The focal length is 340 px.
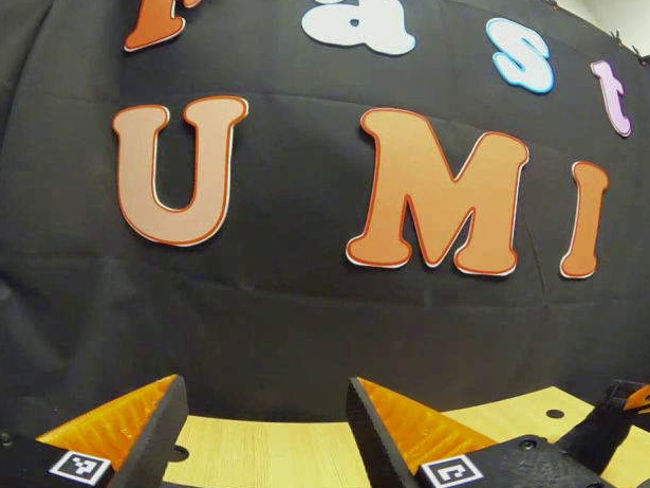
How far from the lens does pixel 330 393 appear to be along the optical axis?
2.036 feet

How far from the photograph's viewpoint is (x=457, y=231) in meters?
0.612

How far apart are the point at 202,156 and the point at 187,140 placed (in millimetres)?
56

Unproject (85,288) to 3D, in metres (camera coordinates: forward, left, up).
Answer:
(0.556, 0.482, -0.107)

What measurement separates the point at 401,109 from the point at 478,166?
0.196 m

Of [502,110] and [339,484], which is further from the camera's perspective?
[502,110]

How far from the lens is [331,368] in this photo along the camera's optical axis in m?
0.616

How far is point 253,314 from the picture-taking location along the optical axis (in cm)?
59.5

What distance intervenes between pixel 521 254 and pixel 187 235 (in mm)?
692

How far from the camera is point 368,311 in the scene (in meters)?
0.612

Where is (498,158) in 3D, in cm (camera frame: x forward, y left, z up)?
(61.6, -36.6, 19.4)

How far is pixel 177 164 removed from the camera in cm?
58.9

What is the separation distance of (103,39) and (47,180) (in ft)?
1.411

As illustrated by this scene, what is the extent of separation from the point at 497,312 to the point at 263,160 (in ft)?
1.970

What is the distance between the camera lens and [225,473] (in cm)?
42.0

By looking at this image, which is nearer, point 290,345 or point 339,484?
point 339,484

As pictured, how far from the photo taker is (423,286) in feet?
2.034

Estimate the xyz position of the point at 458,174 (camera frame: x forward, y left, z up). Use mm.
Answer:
(605, -261, 149)

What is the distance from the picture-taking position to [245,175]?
0.588 meters

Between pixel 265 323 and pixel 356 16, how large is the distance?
750 millimetres
